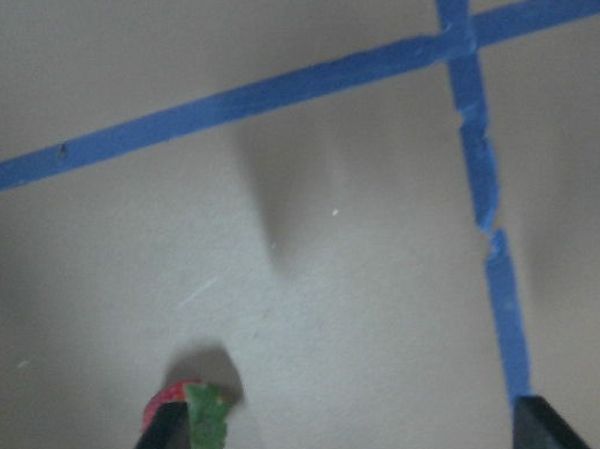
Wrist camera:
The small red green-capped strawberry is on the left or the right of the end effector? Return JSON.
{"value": "left"}
